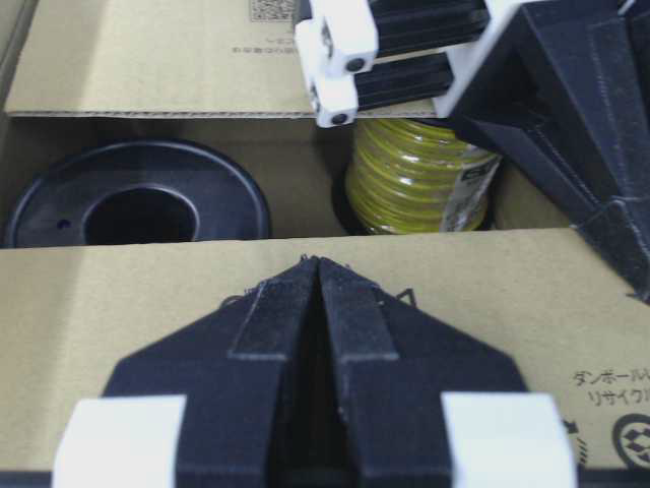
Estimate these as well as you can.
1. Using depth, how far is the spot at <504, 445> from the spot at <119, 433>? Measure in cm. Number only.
4.4
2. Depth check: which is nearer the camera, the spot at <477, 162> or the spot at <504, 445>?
spot at <504, 445>
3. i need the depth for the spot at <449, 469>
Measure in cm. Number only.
7.2
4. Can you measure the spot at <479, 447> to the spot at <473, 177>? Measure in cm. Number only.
12.2
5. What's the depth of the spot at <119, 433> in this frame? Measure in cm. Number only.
7.5
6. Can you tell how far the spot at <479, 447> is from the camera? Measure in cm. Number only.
7.5
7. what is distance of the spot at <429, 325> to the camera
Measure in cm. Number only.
10.2
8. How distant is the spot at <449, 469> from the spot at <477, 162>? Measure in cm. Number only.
12.3
